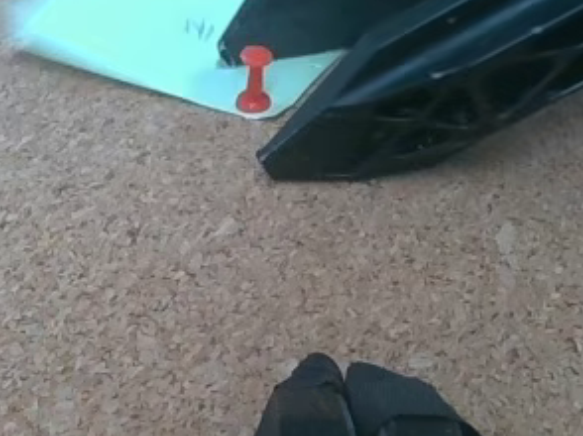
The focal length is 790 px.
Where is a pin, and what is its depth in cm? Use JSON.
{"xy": [256, 76], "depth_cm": 16.4}
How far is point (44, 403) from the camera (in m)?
0.115
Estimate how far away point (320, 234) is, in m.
0.137
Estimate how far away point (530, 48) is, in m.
0.125
